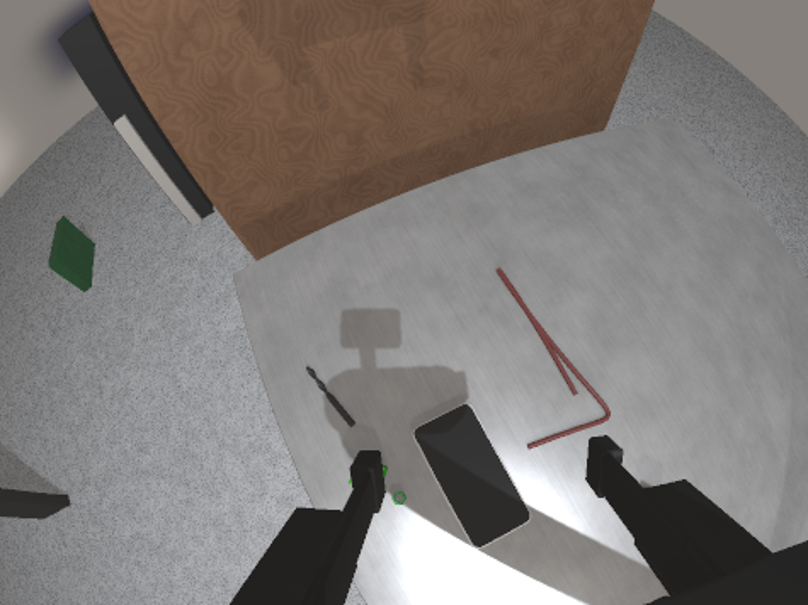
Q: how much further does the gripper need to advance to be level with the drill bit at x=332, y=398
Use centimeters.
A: 24.2 centimeters
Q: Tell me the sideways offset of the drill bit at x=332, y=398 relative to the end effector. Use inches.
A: left by 5.4 inches
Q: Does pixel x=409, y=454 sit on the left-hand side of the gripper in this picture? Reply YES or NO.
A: YES
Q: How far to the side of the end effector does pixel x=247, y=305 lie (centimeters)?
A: left by 26.9 centimeters
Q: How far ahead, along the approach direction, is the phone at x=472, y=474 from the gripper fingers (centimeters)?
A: 21.1 centimeters
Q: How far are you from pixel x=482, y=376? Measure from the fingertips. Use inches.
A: 10.5 inches
